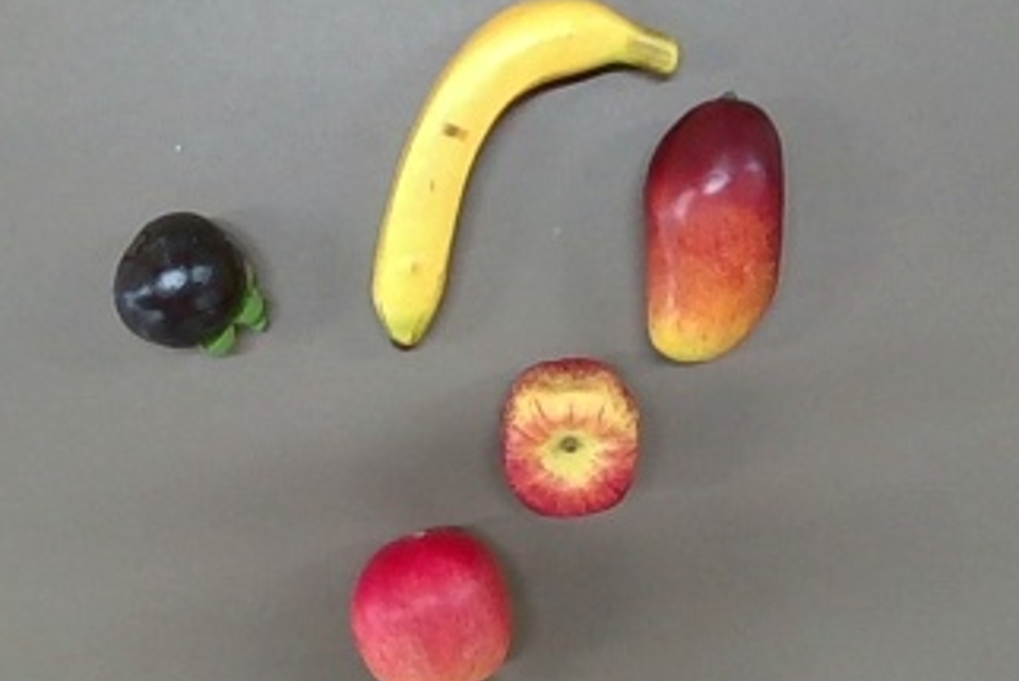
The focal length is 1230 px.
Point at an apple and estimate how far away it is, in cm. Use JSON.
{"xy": [571, 410], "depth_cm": 55.2}
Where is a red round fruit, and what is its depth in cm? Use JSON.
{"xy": [428, 612], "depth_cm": 56.3}
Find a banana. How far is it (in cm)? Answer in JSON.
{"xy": [542, 42], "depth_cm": 55.2}
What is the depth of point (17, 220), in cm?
60.1
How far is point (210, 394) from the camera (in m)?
0.612
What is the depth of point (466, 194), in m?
0.596
